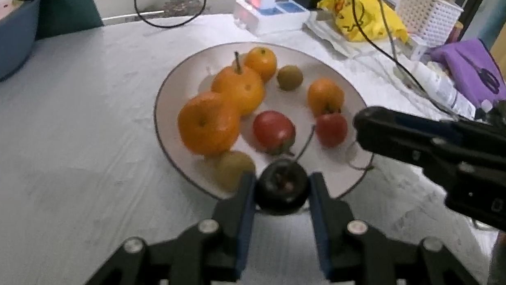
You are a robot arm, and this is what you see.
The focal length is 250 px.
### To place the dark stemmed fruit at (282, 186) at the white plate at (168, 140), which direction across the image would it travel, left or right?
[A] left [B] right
[A]

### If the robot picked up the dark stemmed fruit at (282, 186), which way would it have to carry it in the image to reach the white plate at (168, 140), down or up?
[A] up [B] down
[A]

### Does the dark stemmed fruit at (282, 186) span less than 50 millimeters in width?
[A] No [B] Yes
[B]

